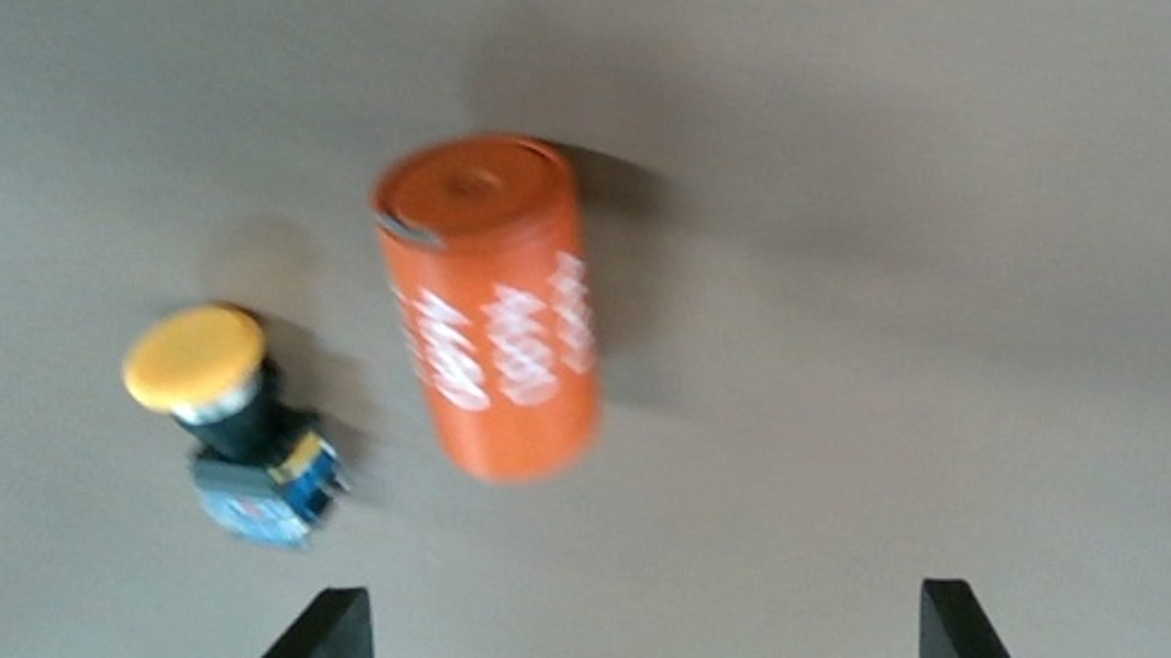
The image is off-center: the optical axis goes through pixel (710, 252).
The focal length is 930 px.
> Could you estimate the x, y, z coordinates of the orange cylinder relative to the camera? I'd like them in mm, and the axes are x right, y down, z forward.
-52, -9, 205
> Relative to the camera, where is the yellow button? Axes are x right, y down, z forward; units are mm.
-153, 30, 281
